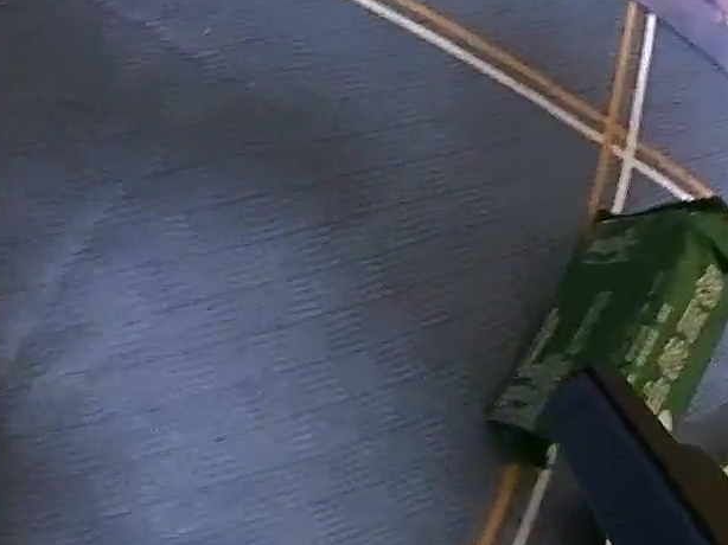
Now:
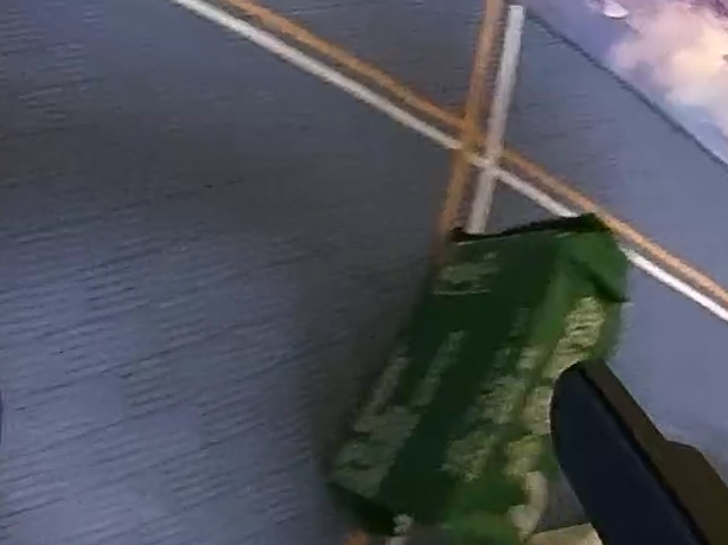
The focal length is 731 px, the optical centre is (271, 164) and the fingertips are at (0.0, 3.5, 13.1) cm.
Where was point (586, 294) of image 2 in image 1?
[710, 263]
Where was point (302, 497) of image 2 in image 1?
[467, 432]
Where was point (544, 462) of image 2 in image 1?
[673, 402]
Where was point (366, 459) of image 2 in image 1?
[525, 398]
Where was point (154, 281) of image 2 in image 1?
[354, 242]
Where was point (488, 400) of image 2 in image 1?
[629, 346]
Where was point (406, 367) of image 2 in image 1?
[559, 323]
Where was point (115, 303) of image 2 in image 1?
[321, 261]
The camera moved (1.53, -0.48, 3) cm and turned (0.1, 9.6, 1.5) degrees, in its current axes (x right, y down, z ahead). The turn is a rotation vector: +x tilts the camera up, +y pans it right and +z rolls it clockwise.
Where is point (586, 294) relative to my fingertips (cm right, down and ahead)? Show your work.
In image 1: (710, 263)
Lens distortion: too large to triangulate
Depth by eye ≈ 13.7 cm
Right of the camera ≈ 6.4 cm
Down from the camera ≈ 2.7 cm
From the fingertips = (right, down, depth) - fingertips = (6.4, 2.7, 13.7) - (0.0, 3.5, 13.1) = (6.4, -0.8, 0.6) cm
Between the fingers? no
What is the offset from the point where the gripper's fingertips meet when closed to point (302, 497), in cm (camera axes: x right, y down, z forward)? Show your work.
In image 1: (467, 432)
Lens distortion: noticeable, but triangulation still works here
Corrected for the turn = (467, 432) rotated by (-0.1, -9.6, -1.5) degrees = (347, 422)
Parallax in y = 422 - 497 = -75 px
Pixels from centre = 422 - 164 = 258 px
Depth = (focal length × move down - pixels from centre × move ahead) / parallax = (731 × (-0.48) - 258 × 3) / (-75) = (-350.88 - 774) / (-75) = -1124.88 / (-75) = 15.0 cm
Right of the camera ≈ 0.7 cm
Down from the camera ≈ 7.3 cm
From the fingertips = (right, down, depth) - fingertips = (0.7, 7.3, 15.0) - (0.0, 3.5, 13.1) = (0.7, 3.8, 1.9) cm
Between the fingers? no
